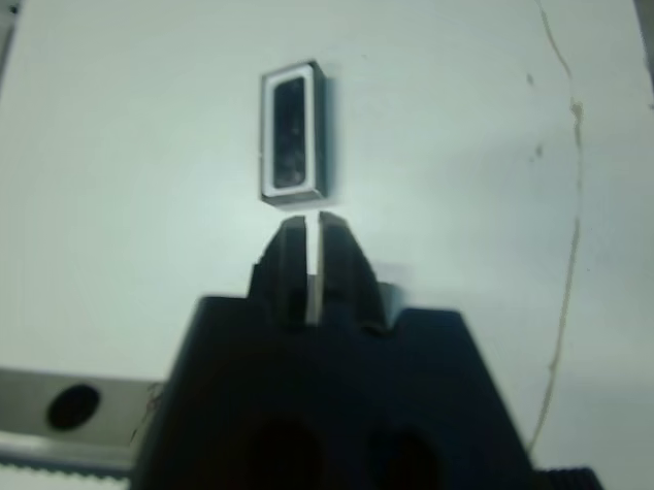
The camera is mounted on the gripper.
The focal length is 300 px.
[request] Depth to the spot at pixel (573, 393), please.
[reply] Roughly 0.172 m
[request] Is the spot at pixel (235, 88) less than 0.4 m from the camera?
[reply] Yep
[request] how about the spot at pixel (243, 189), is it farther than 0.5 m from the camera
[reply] Nope
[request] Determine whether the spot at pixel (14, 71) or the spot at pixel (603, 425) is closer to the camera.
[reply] The spot at pixel (603, 425)
